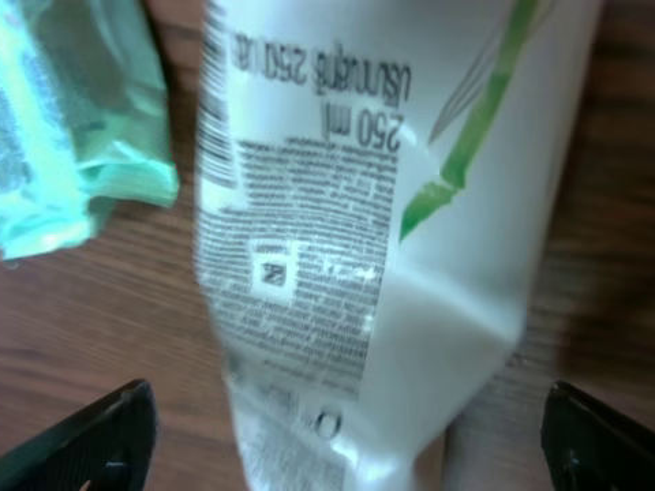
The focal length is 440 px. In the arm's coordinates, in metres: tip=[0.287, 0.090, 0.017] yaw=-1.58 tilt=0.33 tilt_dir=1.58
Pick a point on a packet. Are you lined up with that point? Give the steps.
Packet: pixel (41, 93)
Going straight down, the gripper lands at: (380, 332)
Offset right in the picture ≈ -0.068 m
Offset up in the picture ≈ 0.061 m
Picture right, in the arm's axes = (cos(yaw), sin(yaw)) = (cos(-1.58), sin(-1.58)) = (-0.009, -1.000)
Picture up, in the arm's axes = (-sin(yaw), cos(yaw)) = (1.000, -0.009)
Move = offset right × picture right + offset up × picture up = -0.068 × (-0.009, -1.000) + 0.061 × (1.000, -0.009) = (0.062, 0.067) m
Target = tip + move = (0.287, 0.090) + (0.062, 0.067) = (0.349, 0.157) m
Length of the move = √(0.062² + 0.067²) = 0.091 m
Lined up (within 0.02 m)? 0.091 ≥ 0.02, so no
